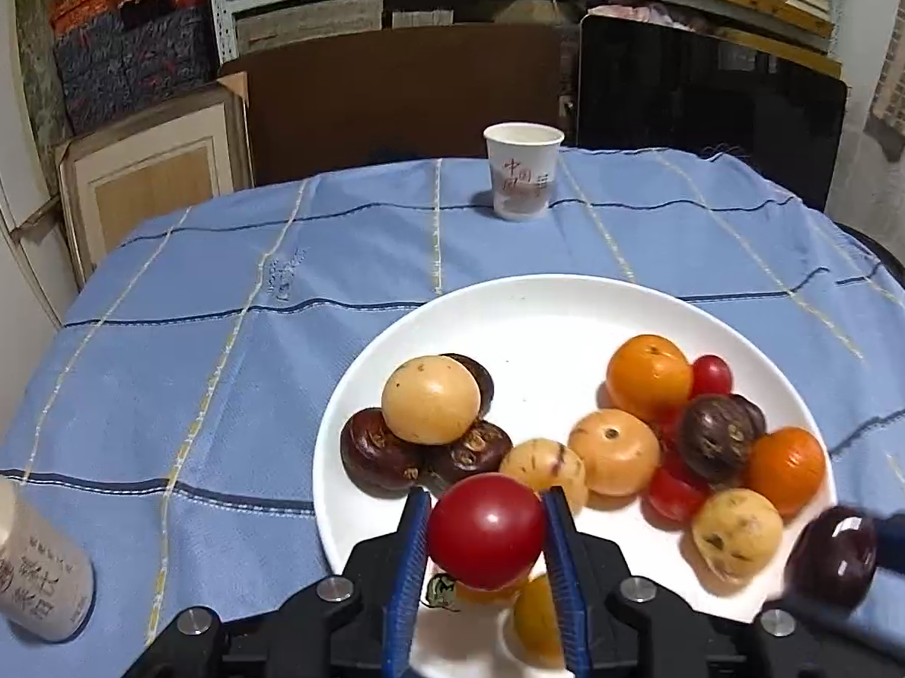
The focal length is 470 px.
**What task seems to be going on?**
A gripper is picking up or placing a round red item over a plate of produce.

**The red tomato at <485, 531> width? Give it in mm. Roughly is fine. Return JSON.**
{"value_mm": 28}

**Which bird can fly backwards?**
The hummingbird

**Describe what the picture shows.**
A gripper holds a round red item above a white plate of assorted fruits and vegetables on a blue cloth, with paper cups nearby.

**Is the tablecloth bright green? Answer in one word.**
No

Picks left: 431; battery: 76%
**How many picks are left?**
431 picks

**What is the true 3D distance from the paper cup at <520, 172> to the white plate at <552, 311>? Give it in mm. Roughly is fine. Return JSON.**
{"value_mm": 169}

